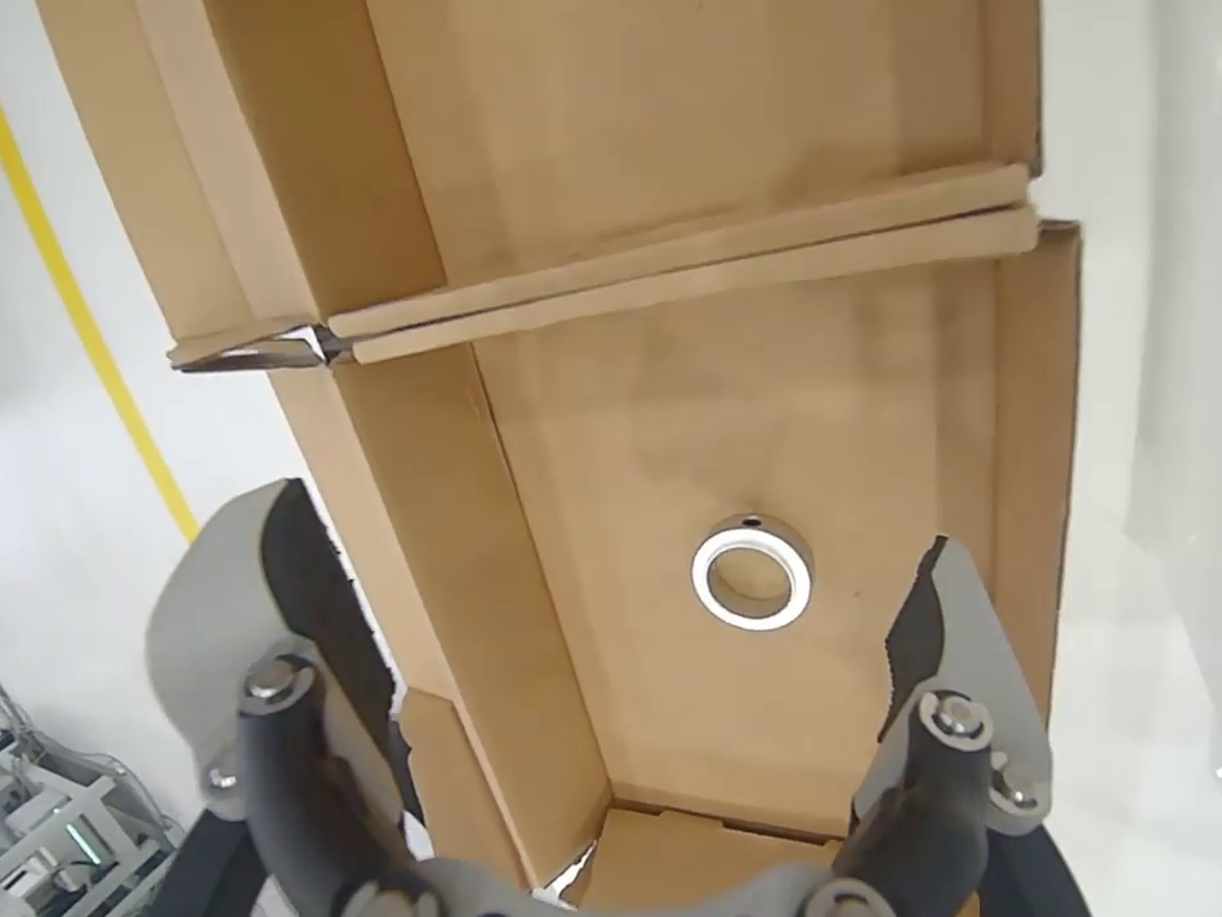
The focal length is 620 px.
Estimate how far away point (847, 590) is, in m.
0.26
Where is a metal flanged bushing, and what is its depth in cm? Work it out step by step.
Pixel: (768, 537)
Endpoints: (691, 573), (811, 573)
Size in the image = 811 - 691 = 120 px
Actual size ~ 4.9 cm
Distance from the camera = focal length * actual size / size in the image = 620 * 4.9 / 120 = 25.3 cm
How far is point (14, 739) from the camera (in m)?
3.15
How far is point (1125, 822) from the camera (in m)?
0.25
